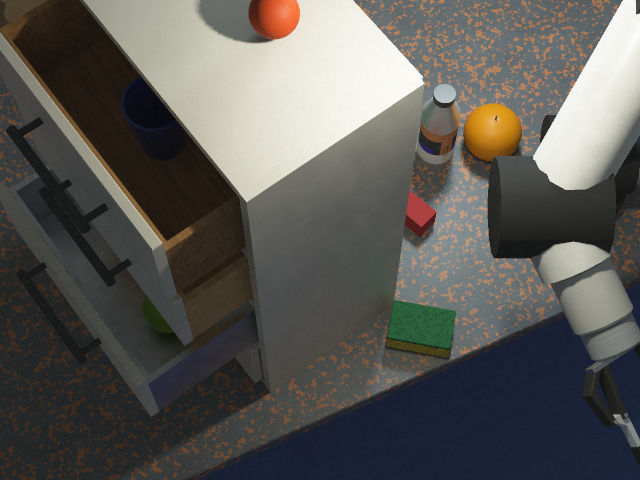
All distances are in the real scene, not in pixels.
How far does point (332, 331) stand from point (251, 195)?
20.88 inches

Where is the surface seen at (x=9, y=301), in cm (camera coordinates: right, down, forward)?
(-43.2, 8.5, 176.2)

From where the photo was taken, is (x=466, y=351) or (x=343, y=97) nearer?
(x=343, y=97)

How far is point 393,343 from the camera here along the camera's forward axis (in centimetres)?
171.6

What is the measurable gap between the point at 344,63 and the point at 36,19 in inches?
12.97

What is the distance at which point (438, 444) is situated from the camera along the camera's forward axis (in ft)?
7.691

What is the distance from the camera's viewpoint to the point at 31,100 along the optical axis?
126.7cm

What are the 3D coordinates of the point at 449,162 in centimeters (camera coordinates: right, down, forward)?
(18.9, -11.3, 184.8)

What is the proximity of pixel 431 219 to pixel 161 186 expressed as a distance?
0.556m

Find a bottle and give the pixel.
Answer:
(438, 128)

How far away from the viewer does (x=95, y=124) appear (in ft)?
4.474

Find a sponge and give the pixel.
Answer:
[421,328]

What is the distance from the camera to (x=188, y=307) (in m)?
1.338

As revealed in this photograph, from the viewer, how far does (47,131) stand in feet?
4.276

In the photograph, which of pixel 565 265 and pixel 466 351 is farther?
pixel 466 351

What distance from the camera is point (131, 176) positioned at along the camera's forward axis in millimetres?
1338

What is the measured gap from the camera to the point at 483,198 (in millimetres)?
1825

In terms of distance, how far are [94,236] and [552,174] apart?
24.76 inches

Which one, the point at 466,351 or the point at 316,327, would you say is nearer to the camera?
the point at 316,327
